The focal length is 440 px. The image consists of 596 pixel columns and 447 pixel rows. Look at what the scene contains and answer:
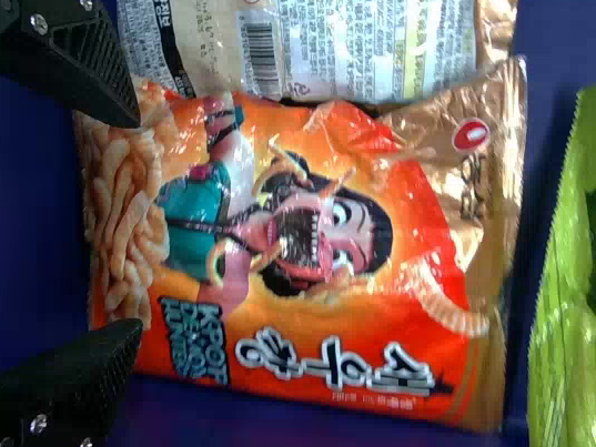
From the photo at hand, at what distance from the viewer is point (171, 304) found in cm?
20.9

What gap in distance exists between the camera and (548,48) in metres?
0.21

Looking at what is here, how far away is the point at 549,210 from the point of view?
21.7cm

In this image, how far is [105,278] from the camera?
0.23m

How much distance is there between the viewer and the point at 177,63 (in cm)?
21.6

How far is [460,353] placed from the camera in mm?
188

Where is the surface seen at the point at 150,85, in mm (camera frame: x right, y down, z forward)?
(-73, -68, 217)

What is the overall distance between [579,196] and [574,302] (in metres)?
0.05

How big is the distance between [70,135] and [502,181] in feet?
0.71

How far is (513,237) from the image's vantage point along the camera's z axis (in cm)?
18.4

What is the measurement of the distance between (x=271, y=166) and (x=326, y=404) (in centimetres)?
11.9

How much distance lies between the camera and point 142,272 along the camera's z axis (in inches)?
8.20

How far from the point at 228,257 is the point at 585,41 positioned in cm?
20.1

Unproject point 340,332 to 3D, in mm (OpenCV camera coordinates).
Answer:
(18, 47, 190)

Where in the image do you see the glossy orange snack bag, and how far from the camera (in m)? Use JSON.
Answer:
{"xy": [414, 236], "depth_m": 0.176}
